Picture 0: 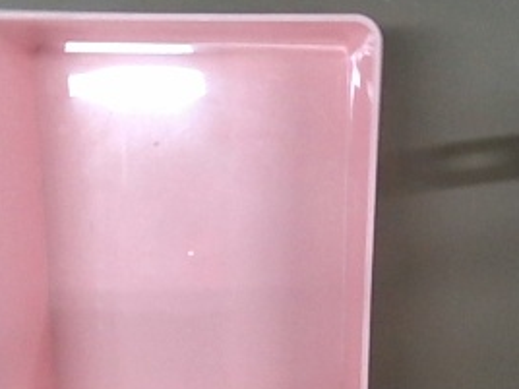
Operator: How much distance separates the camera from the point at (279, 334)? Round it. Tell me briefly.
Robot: 55 centimetres or so.
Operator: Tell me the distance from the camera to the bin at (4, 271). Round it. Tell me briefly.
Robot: About 49 centimetres.
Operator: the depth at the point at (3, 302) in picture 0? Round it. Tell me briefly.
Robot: It's about 49 centimetres away.
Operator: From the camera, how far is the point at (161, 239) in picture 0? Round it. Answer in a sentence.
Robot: The camera is 55 centimetres from the point at (161, 239) in picture 0.
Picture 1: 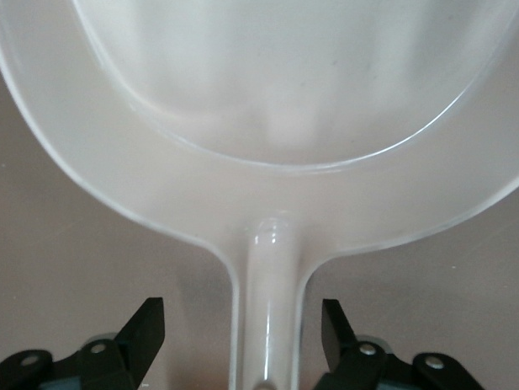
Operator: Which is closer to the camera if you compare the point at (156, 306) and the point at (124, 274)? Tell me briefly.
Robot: The point at (156, 306), it seems.
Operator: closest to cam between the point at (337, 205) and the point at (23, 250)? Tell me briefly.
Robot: The point at (337, 205), it seems.
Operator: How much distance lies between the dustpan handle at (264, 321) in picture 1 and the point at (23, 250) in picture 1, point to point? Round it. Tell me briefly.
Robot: I get 19 centimetres.
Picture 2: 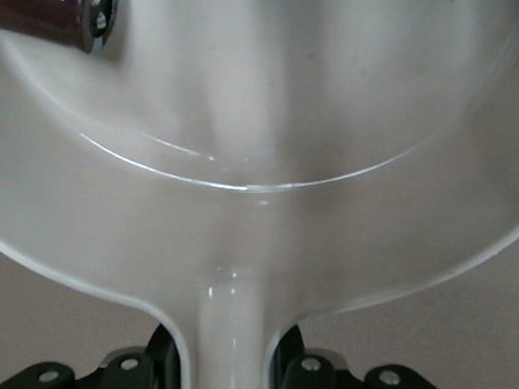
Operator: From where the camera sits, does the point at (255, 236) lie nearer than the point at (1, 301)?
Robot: yes
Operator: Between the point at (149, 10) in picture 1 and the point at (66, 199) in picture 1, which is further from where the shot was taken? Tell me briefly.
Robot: The point at (66, 199) in picture 1 sits farther back.
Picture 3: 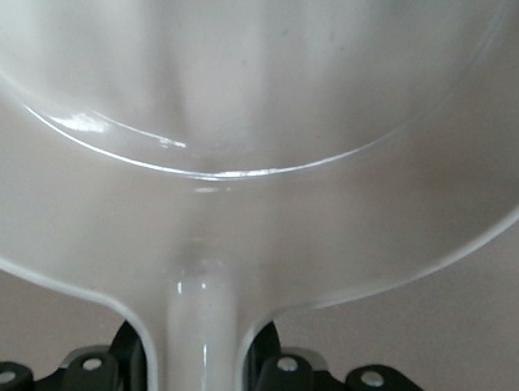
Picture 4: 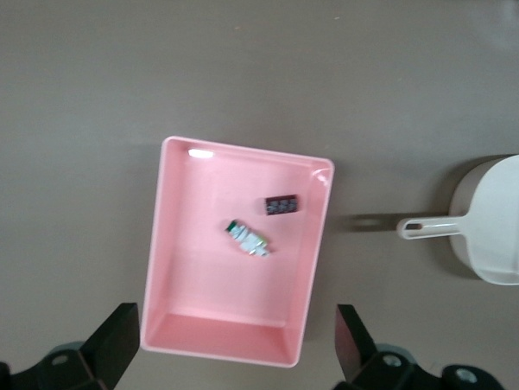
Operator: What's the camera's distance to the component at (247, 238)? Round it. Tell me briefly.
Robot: It's 57 centimetres away.
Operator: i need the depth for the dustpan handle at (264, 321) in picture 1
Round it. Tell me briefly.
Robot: Maybe 13 centimetres.
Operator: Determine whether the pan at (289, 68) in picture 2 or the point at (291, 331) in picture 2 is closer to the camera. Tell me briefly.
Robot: Going with the point at (291, 331) in picture 2.
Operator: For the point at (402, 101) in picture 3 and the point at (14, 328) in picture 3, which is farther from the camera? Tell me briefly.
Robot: The point at (14, 328) in picture 3 is more distant.
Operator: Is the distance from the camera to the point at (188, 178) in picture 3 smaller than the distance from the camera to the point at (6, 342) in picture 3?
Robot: yes
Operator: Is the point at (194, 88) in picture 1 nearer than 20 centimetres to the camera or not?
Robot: yes
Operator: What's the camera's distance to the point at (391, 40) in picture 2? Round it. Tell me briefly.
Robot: Depth: 15 centimetres.
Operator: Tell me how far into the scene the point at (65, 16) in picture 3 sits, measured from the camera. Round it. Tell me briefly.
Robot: 15 centimetres.
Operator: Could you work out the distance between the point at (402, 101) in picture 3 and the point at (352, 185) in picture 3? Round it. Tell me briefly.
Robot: ~3 centimetres
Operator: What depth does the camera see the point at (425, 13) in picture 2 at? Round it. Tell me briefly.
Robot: Maybe 15 centimetres.
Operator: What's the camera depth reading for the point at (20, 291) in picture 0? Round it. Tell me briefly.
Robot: Maybe 51 centimetres.
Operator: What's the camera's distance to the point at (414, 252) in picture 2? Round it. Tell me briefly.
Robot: It's 14 centimetres away.
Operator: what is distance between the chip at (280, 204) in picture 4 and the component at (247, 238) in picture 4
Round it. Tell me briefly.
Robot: Straight line: 8 centimetres.
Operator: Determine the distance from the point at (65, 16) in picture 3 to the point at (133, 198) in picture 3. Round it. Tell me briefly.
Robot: Around 6 centimetres.
